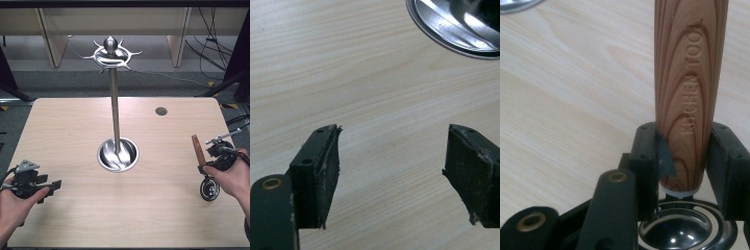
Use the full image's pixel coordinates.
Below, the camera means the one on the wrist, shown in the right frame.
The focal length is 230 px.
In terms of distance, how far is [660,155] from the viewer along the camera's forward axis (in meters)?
0.090

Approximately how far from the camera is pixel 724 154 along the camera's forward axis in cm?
7.5

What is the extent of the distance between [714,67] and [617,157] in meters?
0.139

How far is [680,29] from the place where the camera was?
72 millimetres

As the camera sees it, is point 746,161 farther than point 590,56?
No

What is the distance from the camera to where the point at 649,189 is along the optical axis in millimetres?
77

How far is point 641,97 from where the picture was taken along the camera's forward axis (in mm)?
206

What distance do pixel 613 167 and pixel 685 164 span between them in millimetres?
117

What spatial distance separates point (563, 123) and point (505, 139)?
56 mm

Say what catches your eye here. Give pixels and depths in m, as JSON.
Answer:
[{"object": "reddish-brown grained wooden handle", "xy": [691, 89], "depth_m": 0.079}]

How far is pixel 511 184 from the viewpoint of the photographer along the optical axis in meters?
0.218

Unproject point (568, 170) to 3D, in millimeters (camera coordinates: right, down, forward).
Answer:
(-49, 40, 209)

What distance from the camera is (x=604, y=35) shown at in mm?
223

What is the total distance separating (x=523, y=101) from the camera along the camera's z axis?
23.0cm

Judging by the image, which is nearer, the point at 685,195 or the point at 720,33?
the point at 720,33

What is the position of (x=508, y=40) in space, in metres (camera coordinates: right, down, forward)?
(-0.113, -0.084, 0.244)

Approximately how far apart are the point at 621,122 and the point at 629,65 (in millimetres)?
55
